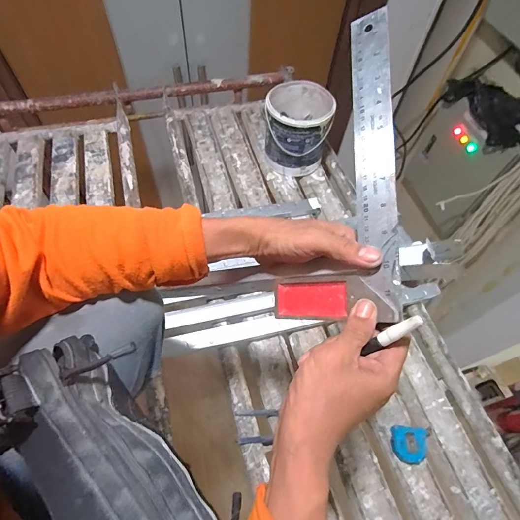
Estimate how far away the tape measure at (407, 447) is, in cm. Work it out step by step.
Endpoints: (409, 426), (410, 465)
Physical size ≈ 7.3 cm
Size in pixels = sqrt((410 - 409)^2 + (465 - 426)^2) = 39 px
Focal length ≈ 340 px
Distance from the camera = focal length * physical size / size in pixels = 340 * 7.3 / 39 = 63.6 cm
